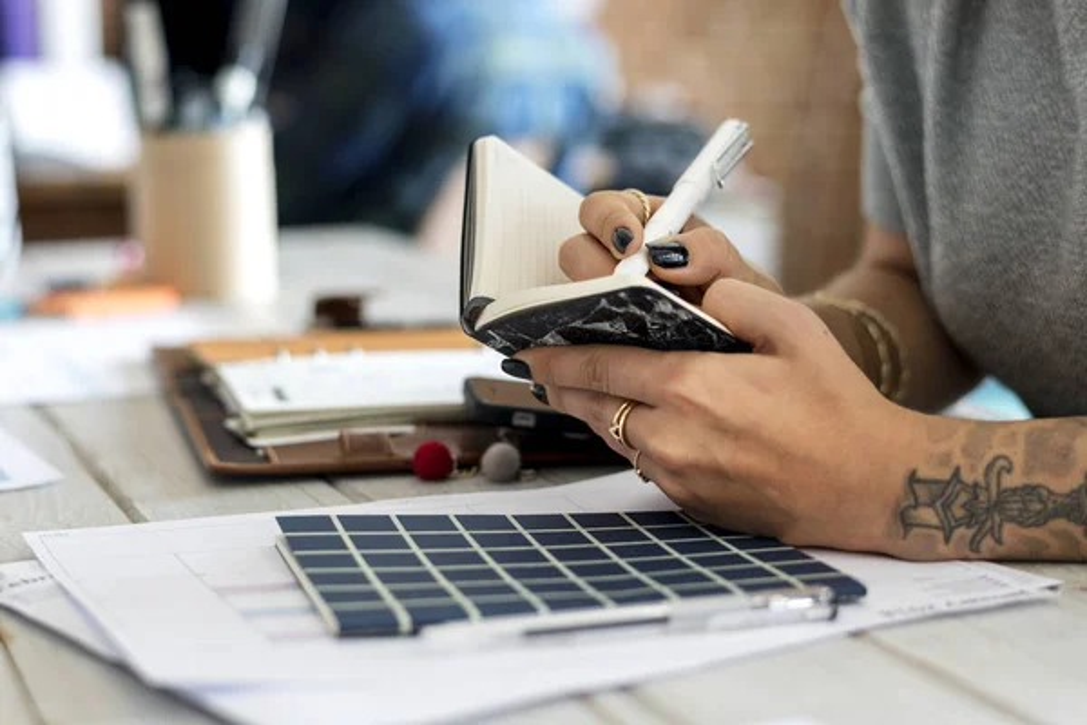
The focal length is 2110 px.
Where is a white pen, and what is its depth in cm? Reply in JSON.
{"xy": [651, 618], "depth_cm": 69.9}
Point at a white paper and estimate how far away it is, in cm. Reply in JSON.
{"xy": [281, 633], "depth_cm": 68.5}
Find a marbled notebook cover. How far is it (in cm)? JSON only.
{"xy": [607, 323], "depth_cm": 78.2}
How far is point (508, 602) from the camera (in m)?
0.698
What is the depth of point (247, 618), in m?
0.697
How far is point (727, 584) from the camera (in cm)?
72.6
